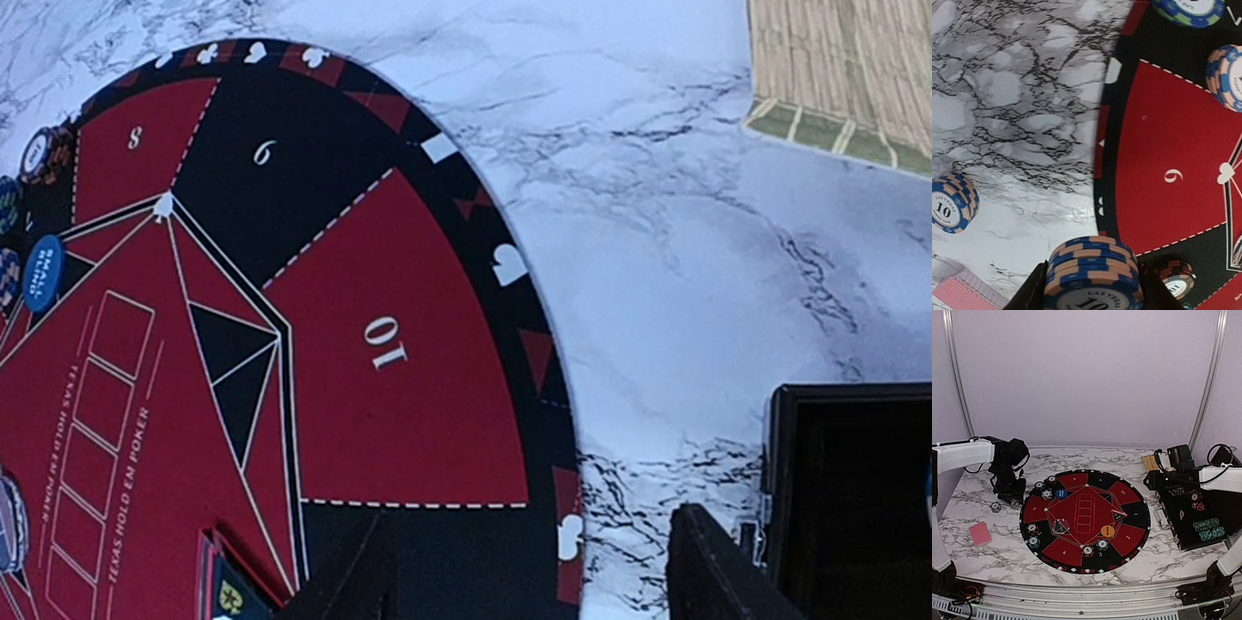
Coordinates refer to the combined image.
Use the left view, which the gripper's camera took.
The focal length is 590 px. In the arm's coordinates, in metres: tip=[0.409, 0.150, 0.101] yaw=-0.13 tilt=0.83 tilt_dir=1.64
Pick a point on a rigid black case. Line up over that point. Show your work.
Rigid black case: pixel (878, 519)
Where the gripper would land: (592, 497)
Error right in the picture ≈ 0.085 m
Error up in the picture ≈ -0.013 m
Picture right, in the arm's axes = (cos(yaw), sin(yaw)) = (cos(-0.13), sin(-0.13)) = (0.992, -0.130)
Picture up, in the arm's axes = (-sin(yaw), cos(yaw)) = (0.130, 0.992)
Move = error right × picture right + error up × picture up = 0.085 × (0.992, -0.130) + (-0.013) × (0.130, 0.992) = (0.083, -0.024) m
New position = tip + move = (0.409, 0.150) + (0.083, -0.024) = (0.492, 0.126) m
Length of the move = √(0.083² + (-0.024)²) = 0.086 m
Lined up already (within 0.02 m)? 0.086 ≥ 0.02, so no
